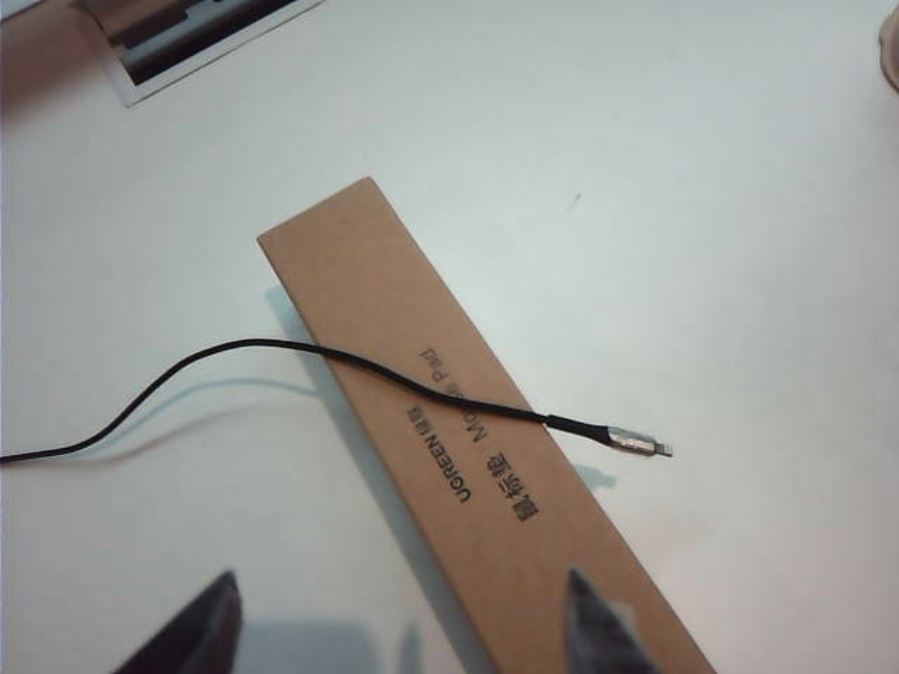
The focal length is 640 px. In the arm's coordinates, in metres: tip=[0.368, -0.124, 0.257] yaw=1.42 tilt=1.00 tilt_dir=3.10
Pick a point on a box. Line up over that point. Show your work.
Box: pixel (462, 448)
Spot straight below the gripper: (500, 647)
Offset right in the picture ~ -0.015 m
Offset up in the picture ~ 0.074 m
Picture right, in the arm's axes = (cos(yaw), sin(yaw)) = (cos(1.42), sin(1.42)) = (0.150, 0.989)
Picture up, in the arm's axes = (-sin(yaw), cos(yaw)) = (-0.989, 0.150)
Move = offset right * picture right + offset up * picture up = -0.015 * (0.150, 0.989) + 0.074 * (-0.989, 0.150) = (-0.075, -0.004) m
Target = tip + move = (0.368, -0.124) + (-0.075, -0.004) = (0.293, -0.128) m
Length of the move = sqrt((-0.075)**2 + (-0.004)**2) = 0.075 m
Lined up before the move (within 0.02 m)? 0.075 >= 0.02, so no
